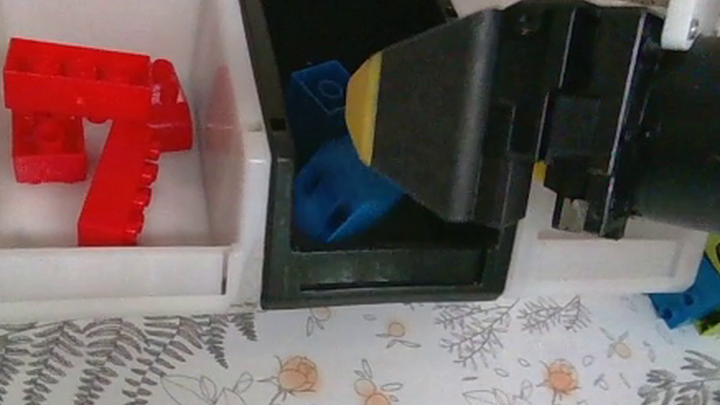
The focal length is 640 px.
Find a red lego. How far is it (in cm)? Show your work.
Location: (48, 140)
Edges: (12, 148), (84, 148)
Apparent size = 84 - 12 = 72 px
True size: about 3.1 cm
Depth = focal length * true size / apparent size = 640 * 3.1 / 72 = 27.6 cm
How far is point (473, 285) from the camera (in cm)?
30.3
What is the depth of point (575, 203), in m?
0.18
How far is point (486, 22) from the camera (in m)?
0.17
